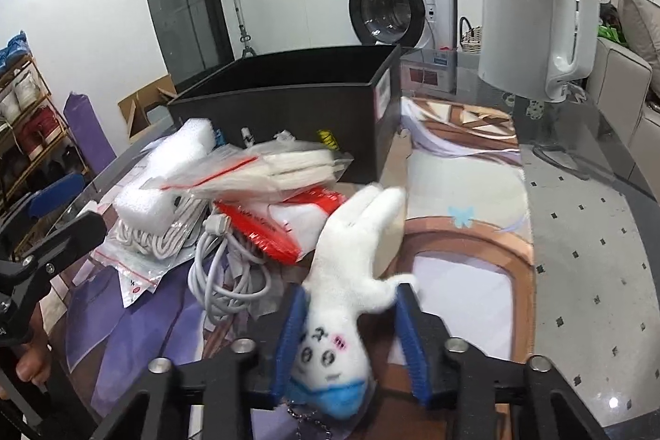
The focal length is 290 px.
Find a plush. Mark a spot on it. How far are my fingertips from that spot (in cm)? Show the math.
Where the fingertips would meet: at (351, 300), depth ≈ 12.9 cm
Plush: at (344, 304), depth ≈ 11.0 cm
Forward = object depth − fingertip depth = 11.0 − 12.9 = -1.9 cm
Right of the fingertips ≈ -0.3 cm
Down from the fingertips ≈ -0.4 cm
Straight-line distance = √(forward² + right² + down²) = √((-1.9)² + (-0.3)² + (-0.4)²) = 2.0 cm
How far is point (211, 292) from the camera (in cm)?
11.8
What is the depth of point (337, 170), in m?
0.176
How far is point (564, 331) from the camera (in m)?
0.482
